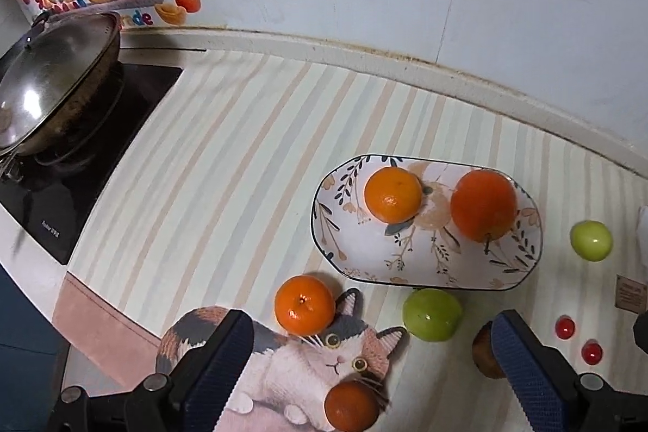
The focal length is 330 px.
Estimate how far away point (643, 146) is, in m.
0.41
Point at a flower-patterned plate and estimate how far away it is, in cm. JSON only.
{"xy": [424, 252], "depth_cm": 37.6}
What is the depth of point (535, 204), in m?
0.42
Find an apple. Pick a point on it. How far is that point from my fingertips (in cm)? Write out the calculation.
Where the fingertips would meet: pixel (370, 306), depth ≈ 13.1 cm
Apple: pixel (430, 313), depth ≈ 30.9 cm
Ahead = object depth − fingertip depth = 30.9 − 13.1 = 17.8 cm
Right of the fingertips ≈ 5.7 cm
Down from the fingertips ≈ 5.6 cm
Straight-line distance = √(ahead² + right² + down²) = √(17.8² + 5.7² + 5.6²) = 19.5 cm
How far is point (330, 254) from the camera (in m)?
0.35
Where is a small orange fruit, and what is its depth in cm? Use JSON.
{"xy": [351, 406], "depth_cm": 27.4}
